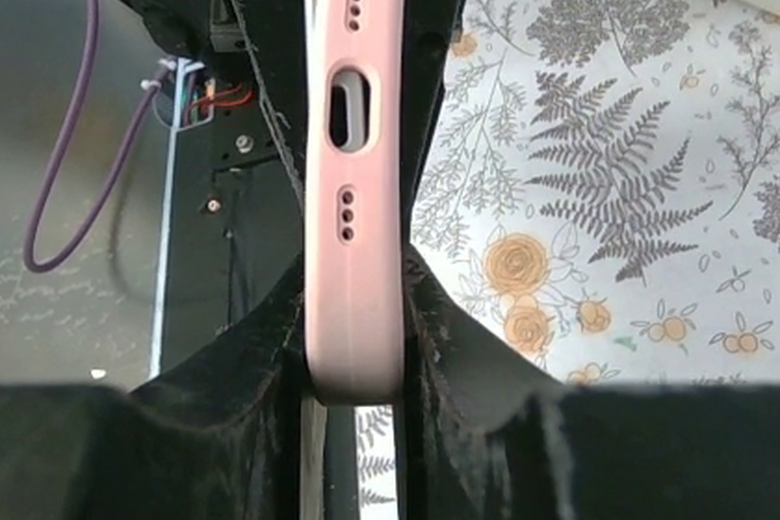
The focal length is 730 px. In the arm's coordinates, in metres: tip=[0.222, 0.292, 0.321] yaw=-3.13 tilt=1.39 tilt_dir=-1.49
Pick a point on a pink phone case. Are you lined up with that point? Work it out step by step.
Pink phone case: at (353, 218)
Going straight down, the gripper lands at: (575, 455)
Error right in the image ≈ 0.021 m, ignoring height (the point only appears left of the landing spot because of the viewpoint)
Error up in the image ≈ -0.015 m, ignoring height (the point only appears above the landing spot because of the viewpoint)
Image right, in the arm's axes = (cos(yaw), sin(yaw)) = (cos(-3.13), sin(-3.13)) = (-1.000, -0.012)
Image up, in the arm's axes = (-sin(yaw), cos(yaw)) = (0.012, -1.000)
Move = error right * image right + error up * image up = 0.021 * (-1.000, -0.012) + (-0.015) * (0.012, -1.000) = (-0.021, 0.015) m
Target = tip + move = (0.222, 0.292) + (-0.021, 0.015) = (0.201, 0.307) m
Distance to move = sqrt((-0.021)^2 + 0.015^2) = 0.026 m
Lined up (within 0.02 m)? 0.026 >= 0.02, so no
